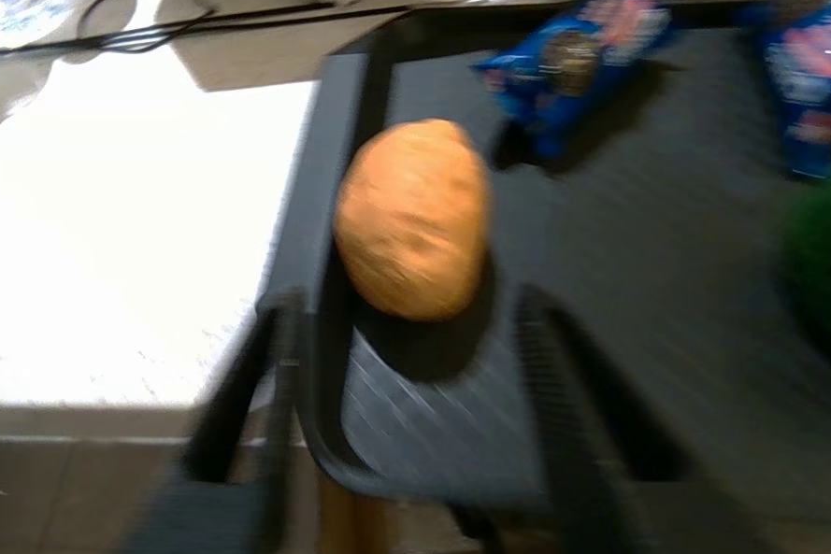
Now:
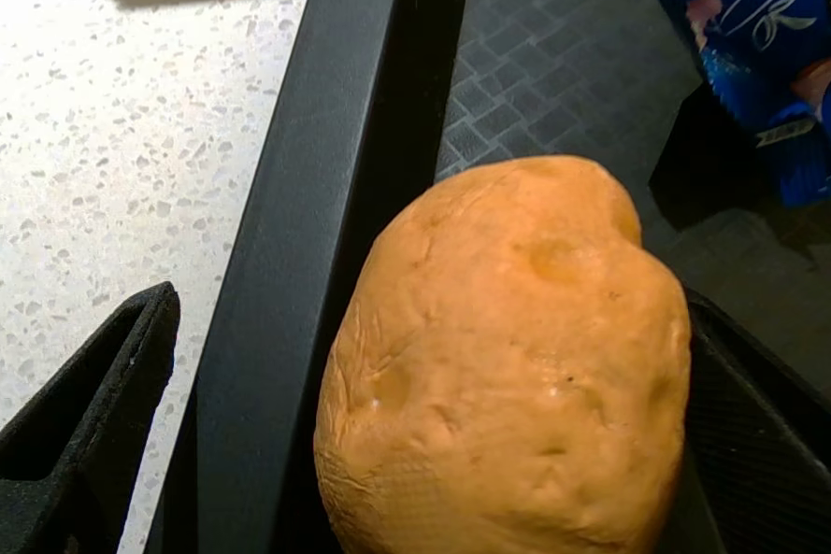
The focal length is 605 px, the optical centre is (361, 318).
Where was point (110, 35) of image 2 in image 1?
[201, 103]
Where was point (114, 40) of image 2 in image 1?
[203, 105]
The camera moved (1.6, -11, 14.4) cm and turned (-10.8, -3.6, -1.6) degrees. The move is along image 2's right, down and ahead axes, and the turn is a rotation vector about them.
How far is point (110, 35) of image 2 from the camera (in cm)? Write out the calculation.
In image 1: (201, 103)
Lens distortion: small
Corrected for the turn = (201, 103) rotated by (10.8, 3.6, 1.6) degrees = (237, -36)
Disparity in x = 237 - 110 = 127 px
Pixels from centre = 237 - 361 = -124 px
Depth = (focal length × move right - pixels from centre × move ahead) / disparity = (605 × 1.6 - (-124) × 14.4) / 127 = (968 - (-1785.6)) / 127 = 2753.6 / 127 = 21.7 cm
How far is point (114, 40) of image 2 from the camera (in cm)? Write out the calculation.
In image 1: (203, 105)
Lens distortion: small
Corrected for the turn = (203, 105) rotated by (10.8, 3.6, 1.6) degrees = (239, -34)
Disparity in x = 239 - 114 = 125 px
Pixels from centre = 239 - 361 = -122 px
Depth = (focal length × move right - pixels from centre × move ahead) / disparity = (605 × 1.6 - (-122) × 14.4) / 125 = (968 - (-1756.8)) / 125 = 2724.8 / 125 = 21.8 cm
